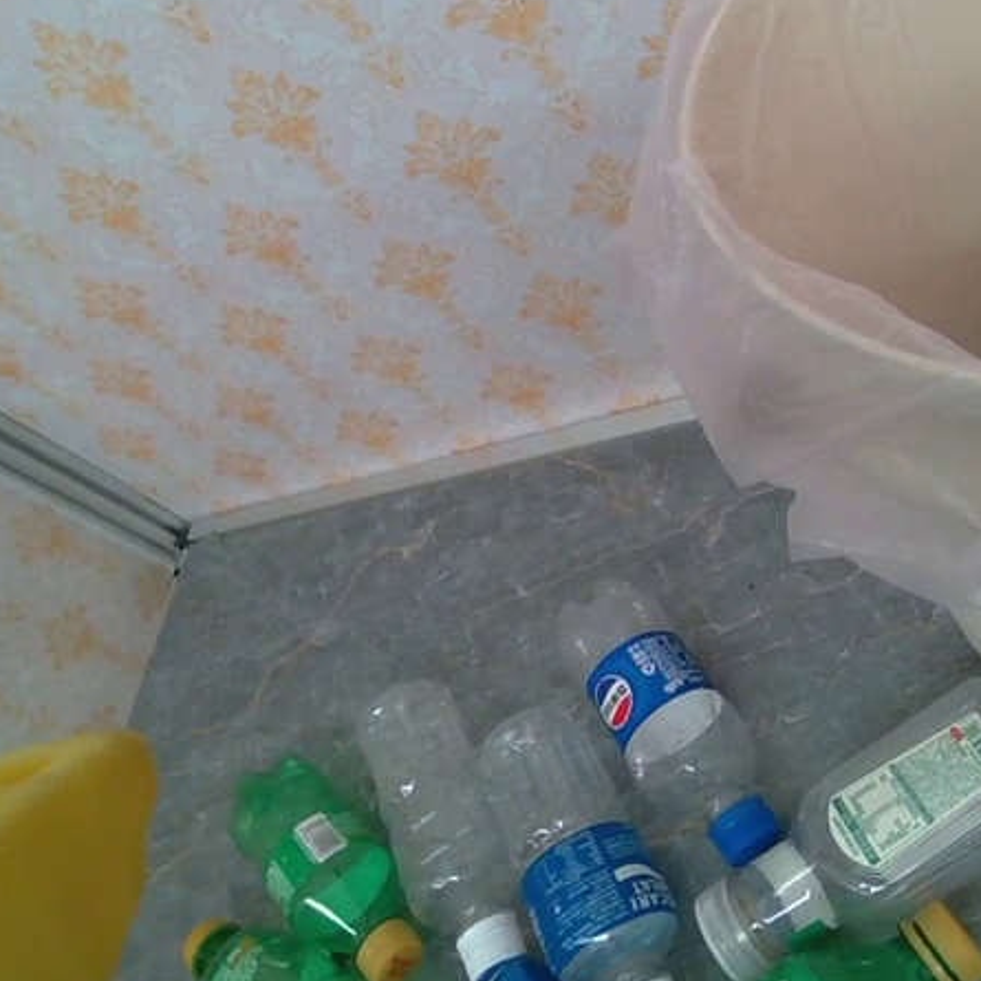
> If the image were cropped to keep only x >= width / 2, would the blue-labelled bottle at <658, 702> be cut out?
no
> If the camera pans steadily, which direction, right or left, makes the blue-labelled bottle at <658, 702> drop out of view soonest?
left
